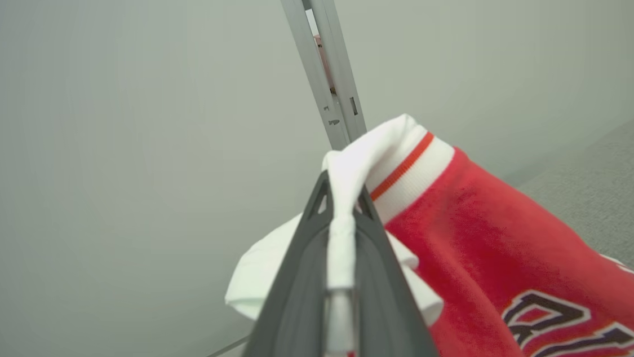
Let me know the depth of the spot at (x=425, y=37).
48.0 cm
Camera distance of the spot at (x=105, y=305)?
54.1 cm
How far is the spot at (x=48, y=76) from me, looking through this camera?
37.4 cm
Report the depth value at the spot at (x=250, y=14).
40.4 cm
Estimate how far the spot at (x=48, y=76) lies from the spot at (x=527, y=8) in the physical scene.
83.4 cm
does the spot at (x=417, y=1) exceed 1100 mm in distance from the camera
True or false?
false
